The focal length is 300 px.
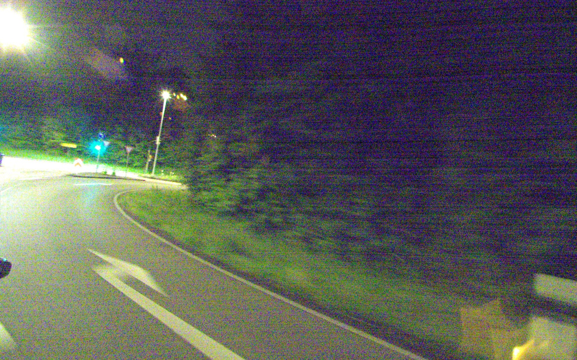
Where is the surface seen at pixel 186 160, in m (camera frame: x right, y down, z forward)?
(-5.36, -1.36, 15.45)

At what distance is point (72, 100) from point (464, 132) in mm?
66930

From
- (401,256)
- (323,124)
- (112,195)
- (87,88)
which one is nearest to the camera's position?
(401,256)

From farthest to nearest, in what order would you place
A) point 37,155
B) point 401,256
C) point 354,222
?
point 37,155 → point 354,222 → point 401,256

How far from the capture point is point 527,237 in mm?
6192

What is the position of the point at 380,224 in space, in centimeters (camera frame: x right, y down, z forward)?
(236, 92, 773)

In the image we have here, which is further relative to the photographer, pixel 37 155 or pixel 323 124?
pixel 37 155

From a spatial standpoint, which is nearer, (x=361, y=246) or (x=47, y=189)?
(x=361, y=246)

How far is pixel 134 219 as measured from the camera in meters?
9.14

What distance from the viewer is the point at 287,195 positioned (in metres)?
9.74

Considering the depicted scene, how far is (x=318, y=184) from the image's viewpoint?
31.6 feet

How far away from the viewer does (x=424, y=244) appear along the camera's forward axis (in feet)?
23.7

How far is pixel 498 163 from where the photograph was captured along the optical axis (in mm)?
6273

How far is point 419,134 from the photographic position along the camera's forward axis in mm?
8545

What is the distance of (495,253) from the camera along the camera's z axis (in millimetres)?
5906

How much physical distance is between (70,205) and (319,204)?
8.40 metres

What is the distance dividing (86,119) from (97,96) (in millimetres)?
5511

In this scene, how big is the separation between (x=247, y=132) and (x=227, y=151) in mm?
1850

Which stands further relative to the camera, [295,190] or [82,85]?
[82,85]

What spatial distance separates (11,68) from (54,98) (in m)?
11.6

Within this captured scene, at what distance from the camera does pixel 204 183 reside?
14.9m

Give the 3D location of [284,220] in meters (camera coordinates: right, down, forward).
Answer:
(-0.18, 0.99, 9.27)

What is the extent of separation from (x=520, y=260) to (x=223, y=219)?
9.73 m
